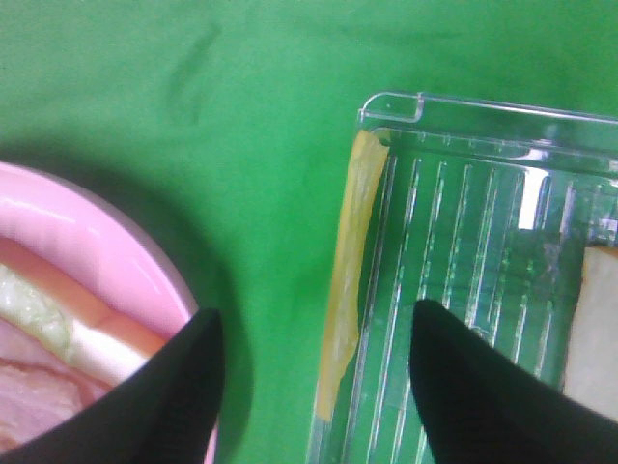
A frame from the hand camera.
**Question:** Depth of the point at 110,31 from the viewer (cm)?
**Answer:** around 22 cm

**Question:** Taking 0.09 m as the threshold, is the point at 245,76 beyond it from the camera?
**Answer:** yep

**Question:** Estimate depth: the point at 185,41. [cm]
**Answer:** around 21 cm

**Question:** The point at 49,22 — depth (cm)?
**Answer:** around 22 cm

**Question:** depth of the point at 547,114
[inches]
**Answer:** around 8 in

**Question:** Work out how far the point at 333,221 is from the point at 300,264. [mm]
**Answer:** around 25 mm

